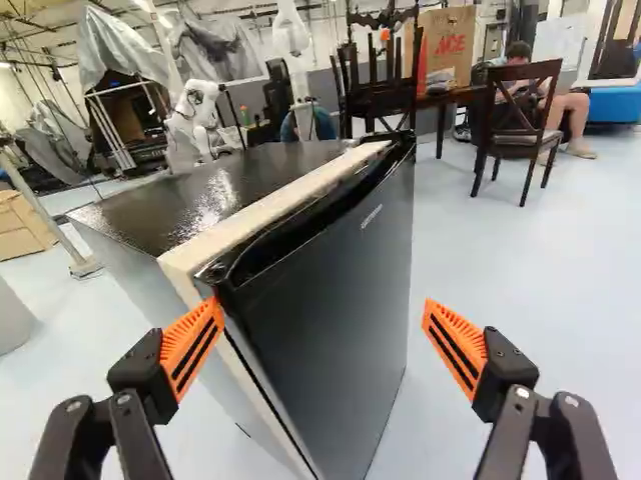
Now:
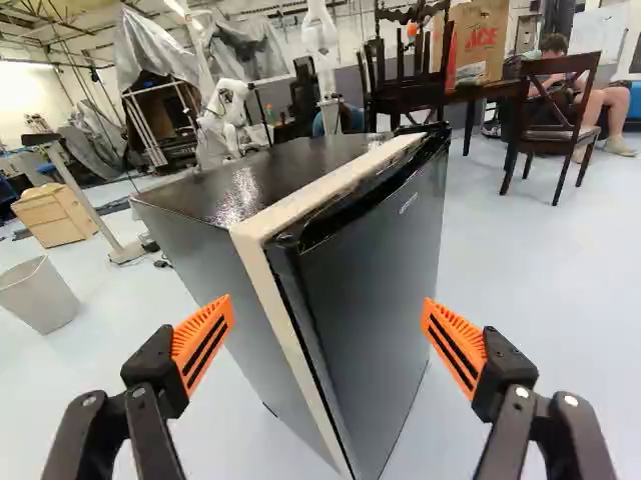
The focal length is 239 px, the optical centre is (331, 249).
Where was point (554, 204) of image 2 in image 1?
[521, 205]
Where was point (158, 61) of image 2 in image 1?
[124, 60]
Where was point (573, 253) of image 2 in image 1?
[540, 252]
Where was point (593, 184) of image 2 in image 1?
[558, 185]
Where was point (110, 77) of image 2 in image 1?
[73, 76]
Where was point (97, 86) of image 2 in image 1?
[59, 86]
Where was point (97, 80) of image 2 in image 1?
[59, 79]
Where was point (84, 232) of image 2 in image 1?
[43, 242]
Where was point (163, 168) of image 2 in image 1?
[131, 171]
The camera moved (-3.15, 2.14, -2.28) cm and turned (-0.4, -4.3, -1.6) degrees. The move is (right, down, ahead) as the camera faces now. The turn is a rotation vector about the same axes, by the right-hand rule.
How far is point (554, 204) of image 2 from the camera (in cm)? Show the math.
Same point in image 1: (521, 205)
Lens distortion: small
With the camera's turn undone = (521, 205) rotated by (0.4, 4.3, 1.6) degrees = (554, 206)
Disparity in y = 206 - 204 = 2 px, too small to triangulate
Depth by eye ≈ 165.0 cm
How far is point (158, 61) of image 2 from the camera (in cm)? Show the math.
Same point in image 1: (124, 60)
Lens distortion: too large to triangulate
Depth by eye ≈ 387.5 cm
